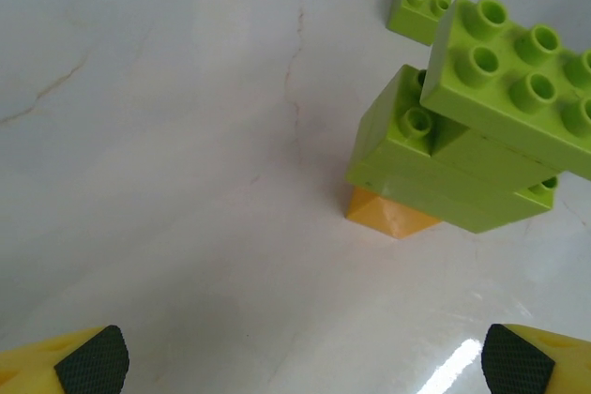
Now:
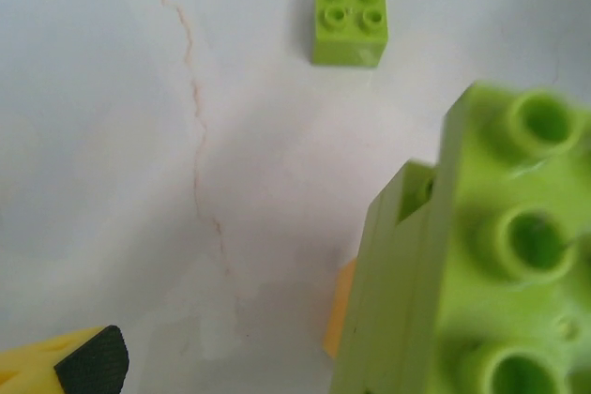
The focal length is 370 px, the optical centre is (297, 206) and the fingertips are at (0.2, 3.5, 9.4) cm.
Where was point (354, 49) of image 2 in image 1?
[422, 23]
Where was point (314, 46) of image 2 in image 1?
[393, 15]
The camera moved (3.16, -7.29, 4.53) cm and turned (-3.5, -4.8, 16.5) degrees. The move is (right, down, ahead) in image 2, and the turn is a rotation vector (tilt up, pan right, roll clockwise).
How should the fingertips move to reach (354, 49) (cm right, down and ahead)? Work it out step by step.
Match in image 1: (422, 23)
Lens distortion: small
With the camera's turn undone = (422, 23) rotated by (3.5, 4.8, -16.5) degrees = (397, -46)
Shift in y = -46 - 49 = -95 px
Pixels from centre = -46 - 206 = -252 px
Depth = (focal length · move down - pixels from centre · move ahead) / shift = (370 · (-7.29) - (-252) · 4.53) / (-95) = (-2697.3 - (-1141.56)) / (-95) = -1555.74 / (-95) = 16.4 cm
Right of the camera = (x - centre x) · depth / focal length = (354 - 297) · 16.4 / 370 = 2.5 cm
Down from the camera = (y - centre y) · depth / focal length = (49 - 206) · 16.4 / 370 = -7.0 cm
Offset = (right, down, depth) - fingertips = (2.5, -7.0, 16.4) - (0.2, 3.5, 9.4) = (2.3, -10.5, 7.0) cm
Is that point where the fingertips would close? no
